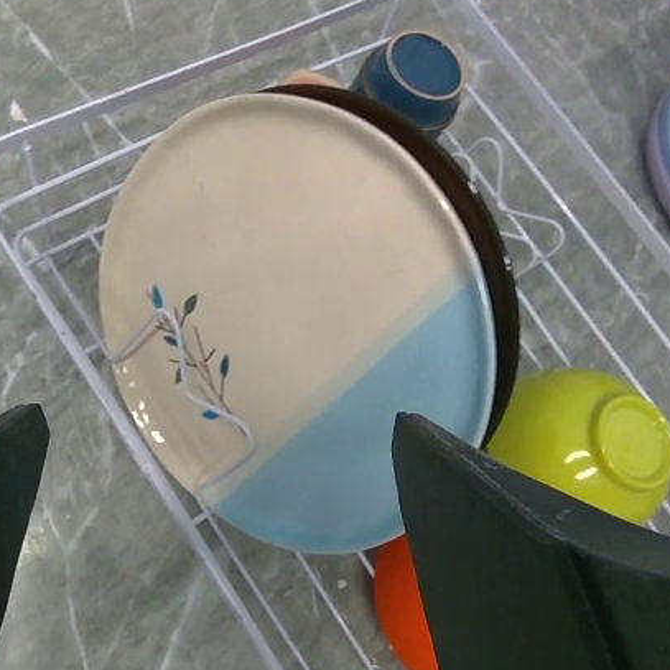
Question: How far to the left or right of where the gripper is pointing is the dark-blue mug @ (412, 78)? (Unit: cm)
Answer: right by 9.8 cm

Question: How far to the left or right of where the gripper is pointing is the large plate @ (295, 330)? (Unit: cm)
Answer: right by 2.7 cm

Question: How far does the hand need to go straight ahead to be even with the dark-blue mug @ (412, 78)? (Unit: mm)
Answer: 270 mm

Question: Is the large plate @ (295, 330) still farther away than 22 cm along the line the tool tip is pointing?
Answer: no

